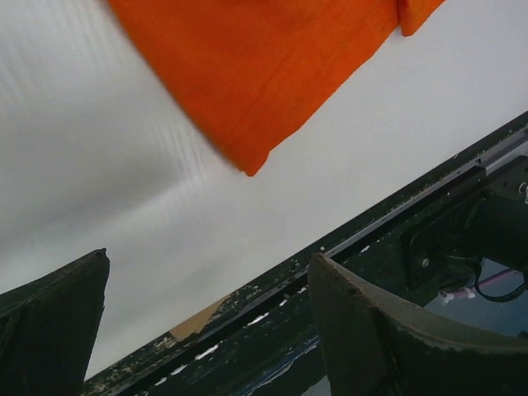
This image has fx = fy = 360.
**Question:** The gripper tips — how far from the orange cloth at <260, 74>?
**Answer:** 108 mm.

